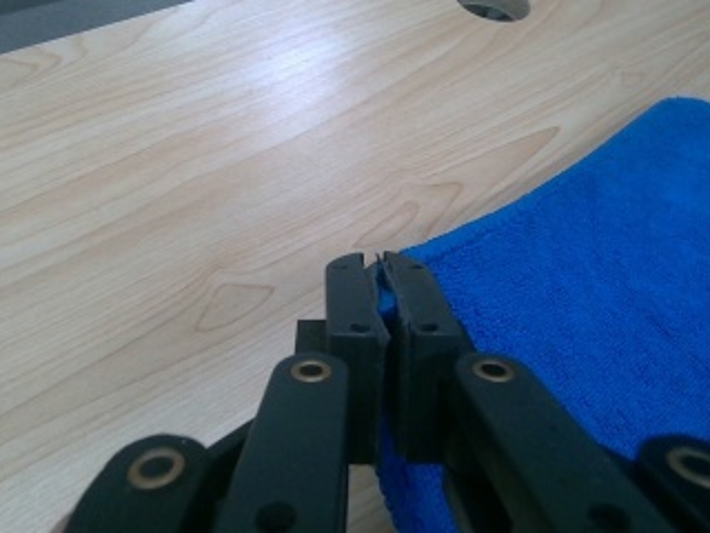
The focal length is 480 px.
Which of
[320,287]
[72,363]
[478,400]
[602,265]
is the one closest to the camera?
[478,400]

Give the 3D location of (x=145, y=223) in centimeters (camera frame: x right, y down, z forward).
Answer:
(-8.3, -1.7, 18.5)

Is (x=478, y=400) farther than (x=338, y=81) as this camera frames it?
No

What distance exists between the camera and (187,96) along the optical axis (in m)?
0.228

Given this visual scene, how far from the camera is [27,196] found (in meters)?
0.184

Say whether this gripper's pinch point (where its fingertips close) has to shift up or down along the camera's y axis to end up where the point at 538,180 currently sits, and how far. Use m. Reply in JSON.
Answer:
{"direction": "up", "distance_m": 0.047}

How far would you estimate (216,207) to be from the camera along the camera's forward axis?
7.64 inches

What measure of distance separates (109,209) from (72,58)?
10.4cm

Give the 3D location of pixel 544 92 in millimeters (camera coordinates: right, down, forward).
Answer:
(102, -94, 266)

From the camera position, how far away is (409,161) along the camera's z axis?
224 mm

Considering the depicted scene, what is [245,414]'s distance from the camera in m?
0.152

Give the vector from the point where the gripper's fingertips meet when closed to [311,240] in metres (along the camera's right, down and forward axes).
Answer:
(-0.020, -0.018, 0.078)

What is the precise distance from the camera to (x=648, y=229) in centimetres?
21.9

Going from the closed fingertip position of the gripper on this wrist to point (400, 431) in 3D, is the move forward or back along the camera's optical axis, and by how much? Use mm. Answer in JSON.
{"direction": "back", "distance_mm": 31}

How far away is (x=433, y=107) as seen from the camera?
9.73 inches

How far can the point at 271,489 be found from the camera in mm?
51

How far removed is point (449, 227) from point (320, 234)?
0.055 meters

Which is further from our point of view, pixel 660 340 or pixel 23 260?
pixel 660 340

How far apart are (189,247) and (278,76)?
11.2 cm

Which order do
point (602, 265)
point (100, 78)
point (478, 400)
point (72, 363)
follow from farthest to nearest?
1. point (100, 78)
2. point (602, 265)
3. point (72, 363)
4. point (478, 400)

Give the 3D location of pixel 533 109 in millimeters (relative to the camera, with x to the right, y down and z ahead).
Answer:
(93, -82, 257)

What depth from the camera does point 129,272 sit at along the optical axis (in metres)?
0.173

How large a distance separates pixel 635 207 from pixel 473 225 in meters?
0.080

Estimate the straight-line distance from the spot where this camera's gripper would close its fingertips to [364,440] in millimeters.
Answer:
39

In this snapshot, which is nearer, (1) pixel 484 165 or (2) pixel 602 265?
(2) pixel 602 265

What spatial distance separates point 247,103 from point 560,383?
18.3 centimetres

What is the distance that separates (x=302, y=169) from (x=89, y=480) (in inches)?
5.56
